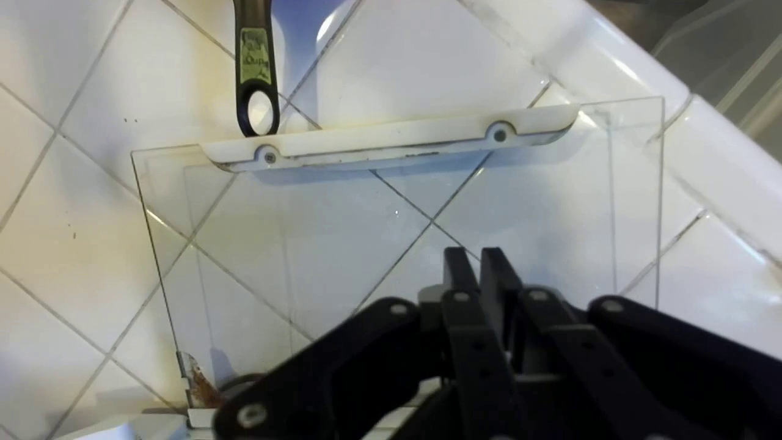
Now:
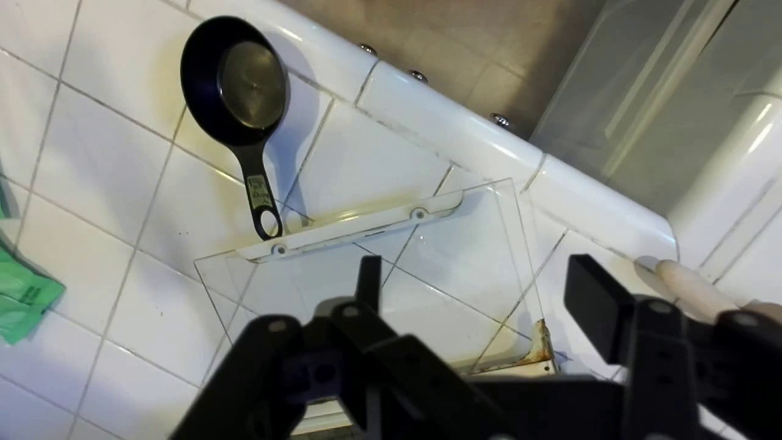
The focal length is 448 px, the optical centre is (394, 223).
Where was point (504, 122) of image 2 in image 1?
hidden
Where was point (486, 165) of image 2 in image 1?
[603, 91]
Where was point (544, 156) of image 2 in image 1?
[691, 95]
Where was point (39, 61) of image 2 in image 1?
out of view
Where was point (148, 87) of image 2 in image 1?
out of view
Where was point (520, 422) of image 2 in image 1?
on the gripper
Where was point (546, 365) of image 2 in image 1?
hidden
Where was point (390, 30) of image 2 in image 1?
hidden
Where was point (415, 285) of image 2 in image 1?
hidden
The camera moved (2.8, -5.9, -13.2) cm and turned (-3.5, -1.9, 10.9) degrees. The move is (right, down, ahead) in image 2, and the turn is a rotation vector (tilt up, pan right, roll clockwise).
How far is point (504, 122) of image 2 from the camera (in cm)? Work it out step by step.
In image 1: hidden, so can't triangulate
Depth ≈ 125.5 cm
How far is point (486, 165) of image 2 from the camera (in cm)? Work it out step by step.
In image 1: (603, 91)
Lens distortion: small
Corrected for the turn = (603, 91) rotated by (3.5, 1.9, -10.9) degrees = (594, 18)
Shift in y = 18 - 165 = -147 px
Pixels from centre = 18 - 223 = -205 px
Depth = (focal length · move down - pixels from centre · move ahead) / shift = (448 · (-5.9) - (-205) · (-13.2)) / (-147) = (-2643.2 - 2706) / (-147) = -5349.2 / (-147) = 36.4 cm
